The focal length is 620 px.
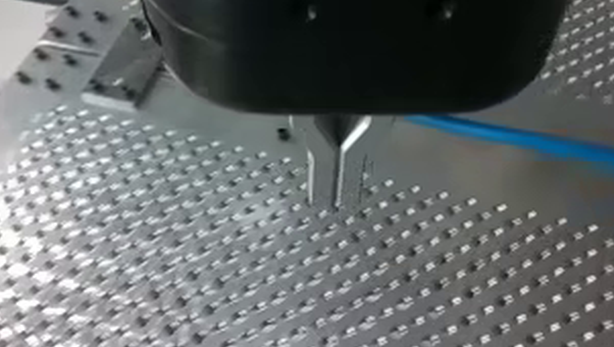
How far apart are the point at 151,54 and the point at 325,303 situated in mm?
278

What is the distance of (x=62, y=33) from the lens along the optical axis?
1.870 ft

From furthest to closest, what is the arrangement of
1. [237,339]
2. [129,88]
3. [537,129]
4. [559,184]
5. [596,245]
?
[129,88]
[537,129]
[559,184]
[596,245]
[237,339]

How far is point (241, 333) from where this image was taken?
1.303ft

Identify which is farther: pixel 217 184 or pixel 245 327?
pixel 217 184

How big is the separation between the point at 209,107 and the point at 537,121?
26.2 cm

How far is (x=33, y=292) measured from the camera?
420 millimetres

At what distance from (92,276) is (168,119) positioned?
5.69 inches

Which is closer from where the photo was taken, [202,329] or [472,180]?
[202,329]

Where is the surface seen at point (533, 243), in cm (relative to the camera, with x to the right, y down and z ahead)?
(15.3, 4.8, 42.7)

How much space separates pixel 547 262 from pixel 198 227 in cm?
24.0

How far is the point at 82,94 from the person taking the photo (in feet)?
1.713

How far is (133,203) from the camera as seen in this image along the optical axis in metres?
0.459

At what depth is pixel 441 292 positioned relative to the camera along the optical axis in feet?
1.342

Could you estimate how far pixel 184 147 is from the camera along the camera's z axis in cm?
48.7

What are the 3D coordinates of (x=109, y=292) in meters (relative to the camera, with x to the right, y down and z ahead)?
(-0.134, 0.081, 0.418)

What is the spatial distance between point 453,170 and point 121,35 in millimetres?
318

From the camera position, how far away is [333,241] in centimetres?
43.3

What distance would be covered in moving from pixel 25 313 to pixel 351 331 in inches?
8.55

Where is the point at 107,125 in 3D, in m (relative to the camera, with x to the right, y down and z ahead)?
(-0.164, -0.039, 0.504)

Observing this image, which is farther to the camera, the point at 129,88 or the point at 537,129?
the point at 129,88

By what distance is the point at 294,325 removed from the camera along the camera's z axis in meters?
0.399

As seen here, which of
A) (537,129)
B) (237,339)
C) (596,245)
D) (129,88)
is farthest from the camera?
(129,88)
